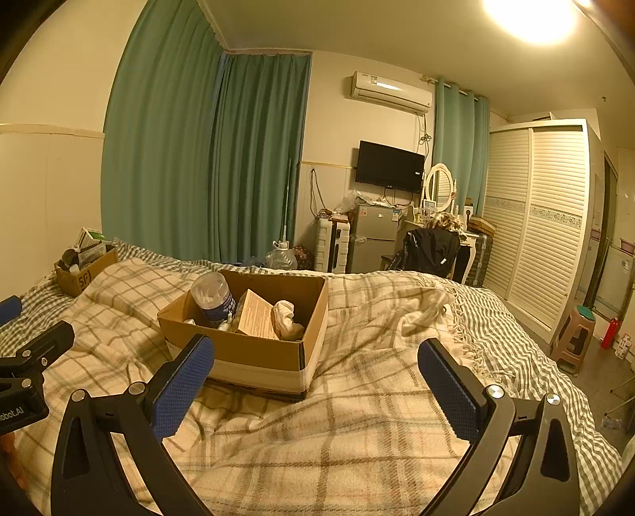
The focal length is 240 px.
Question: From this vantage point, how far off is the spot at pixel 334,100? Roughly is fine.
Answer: 2123 mm

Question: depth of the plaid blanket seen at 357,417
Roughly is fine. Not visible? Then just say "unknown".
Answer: 188 mm

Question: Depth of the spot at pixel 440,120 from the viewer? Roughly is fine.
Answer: 2155 mm

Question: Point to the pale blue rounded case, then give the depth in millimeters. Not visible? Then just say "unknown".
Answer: unknown

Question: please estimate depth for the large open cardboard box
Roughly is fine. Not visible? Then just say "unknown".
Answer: 266 mm

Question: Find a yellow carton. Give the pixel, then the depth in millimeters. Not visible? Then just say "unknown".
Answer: 256,316, 368 mm

